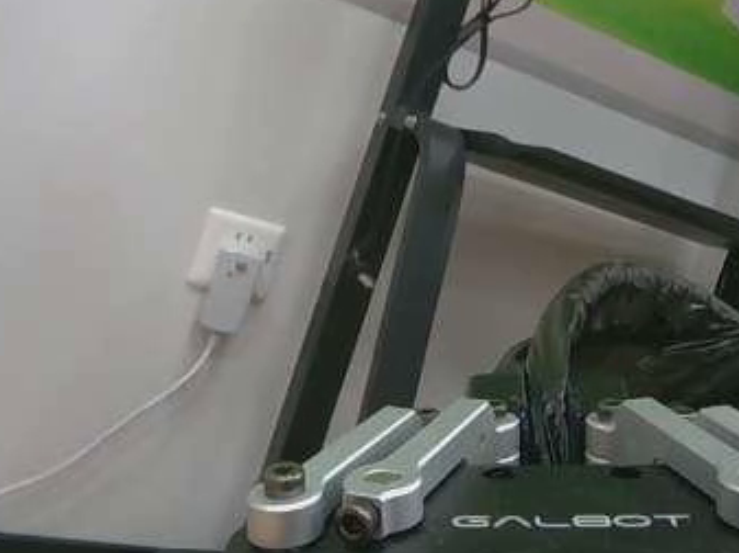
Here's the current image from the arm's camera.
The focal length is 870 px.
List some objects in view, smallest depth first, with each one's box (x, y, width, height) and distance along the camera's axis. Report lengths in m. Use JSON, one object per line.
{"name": "white power adapter", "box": [197, 250, 73, 86], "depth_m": 0.906}
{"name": "white wall socket", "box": [186, 208, 99, 88], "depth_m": 0.922}

